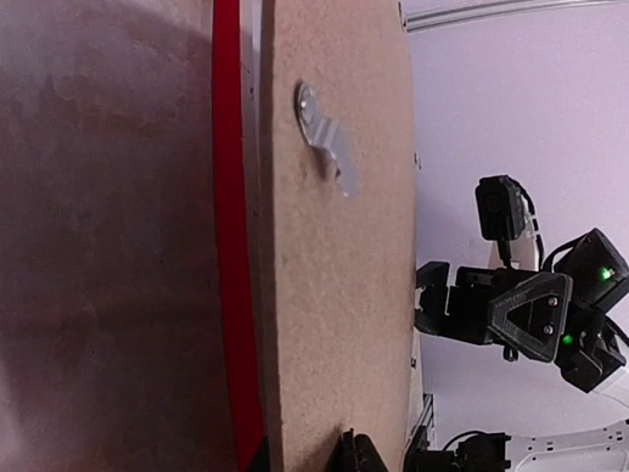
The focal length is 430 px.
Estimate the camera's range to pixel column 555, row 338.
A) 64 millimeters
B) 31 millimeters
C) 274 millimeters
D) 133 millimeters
C) 274 millimeters

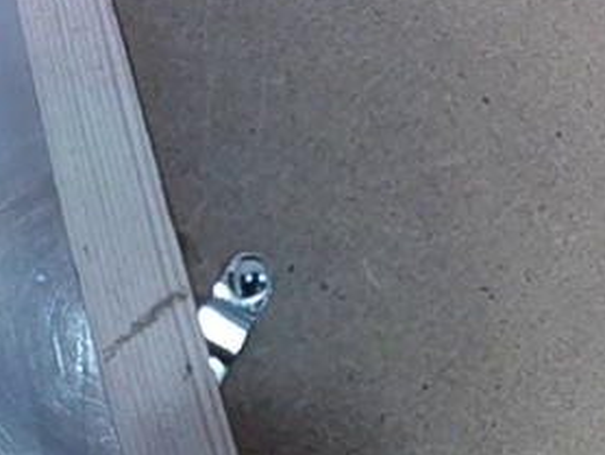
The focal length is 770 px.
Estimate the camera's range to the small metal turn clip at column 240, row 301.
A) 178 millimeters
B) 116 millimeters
B) 116 millimeters

